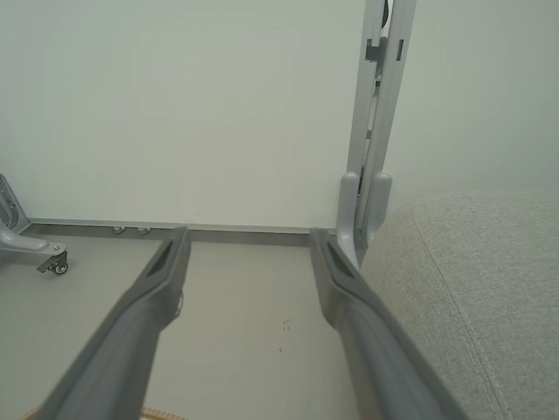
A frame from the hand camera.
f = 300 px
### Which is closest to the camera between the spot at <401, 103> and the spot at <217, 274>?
The spot at <401, 103>.

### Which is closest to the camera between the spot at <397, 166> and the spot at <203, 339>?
The spot at <203, 339>.

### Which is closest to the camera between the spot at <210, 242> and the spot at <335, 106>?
The spot at <335, 106>.

